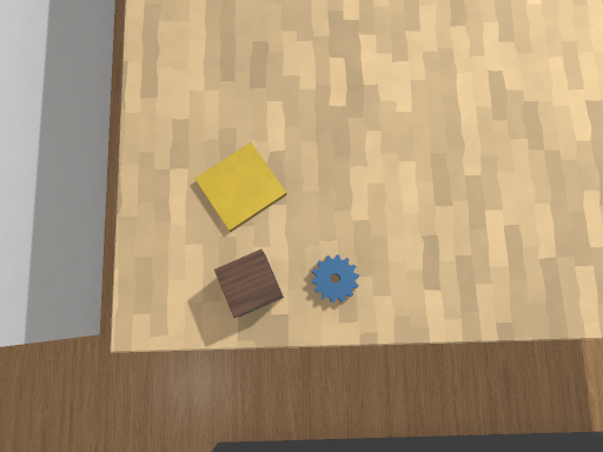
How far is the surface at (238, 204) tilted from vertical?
90 deg.
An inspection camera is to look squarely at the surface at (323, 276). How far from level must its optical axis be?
90 deg.
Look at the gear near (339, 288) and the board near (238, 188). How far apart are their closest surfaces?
9.3 cm.
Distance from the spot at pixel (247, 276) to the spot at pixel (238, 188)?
12.2 cm.
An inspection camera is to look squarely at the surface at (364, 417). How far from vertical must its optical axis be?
0 deg.
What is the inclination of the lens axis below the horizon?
80 deg.
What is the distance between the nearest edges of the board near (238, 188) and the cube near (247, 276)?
4.4 cm.
